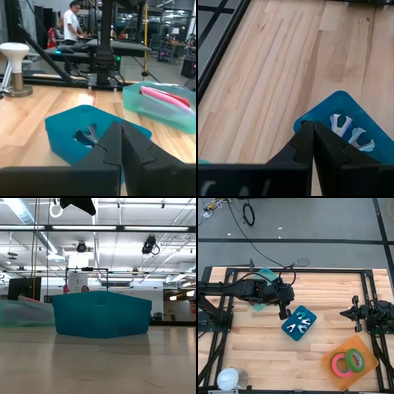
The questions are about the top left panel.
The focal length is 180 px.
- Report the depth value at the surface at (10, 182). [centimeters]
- 3.5 centimeters.
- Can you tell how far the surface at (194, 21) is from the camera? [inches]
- 188.1 inches.
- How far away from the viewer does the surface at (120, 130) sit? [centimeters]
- 8.9 centimeters.
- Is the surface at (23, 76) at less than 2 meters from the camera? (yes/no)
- Yes.
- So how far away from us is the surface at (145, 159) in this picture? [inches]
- 2.4 inches.
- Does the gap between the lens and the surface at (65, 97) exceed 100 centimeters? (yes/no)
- No.
